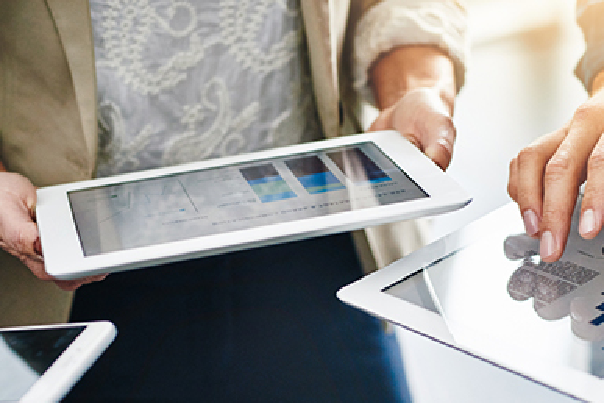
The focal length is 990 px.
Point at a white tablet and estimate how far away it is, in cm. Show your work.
Pixel: (238, 203)
Edge pixels: (41, 235), (447, 175)
Apparent span = sqrt((447 - 41)**2 + (235 - 175)**2) = 410 px
True span ~ 23.2 cm
Distance = focal length * true span / apparent span = 990 * 23.2 / 410 = 56.0 cm
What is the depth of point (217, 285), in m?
0.626
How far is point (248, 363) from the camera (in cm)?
63.3
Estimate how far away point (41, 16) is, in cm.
58.1
